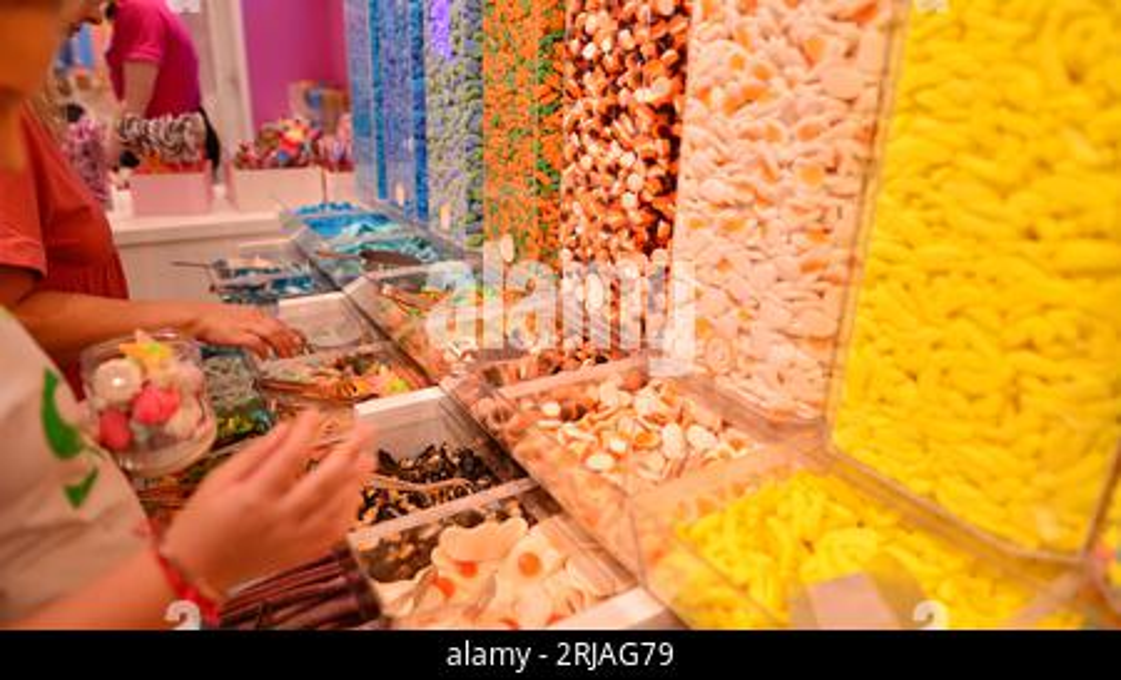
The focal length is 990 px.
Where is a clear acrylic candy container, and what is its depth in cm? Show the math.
Location: (150, 402)
Edge pixels: (123, 337), (180, 469)
Size in pixels = sqrt((180 - 123)^2 + (469 - 337)^2) = 144 px
True size ≈ 11.0 cm
Depth = focal length * true size / size in pixels = 990 * 11.0 / 144 = 75.6 cm
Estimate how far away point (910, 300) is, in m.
0.713
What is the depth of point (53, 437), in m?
0.627
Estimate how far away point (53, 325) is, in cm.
96.0
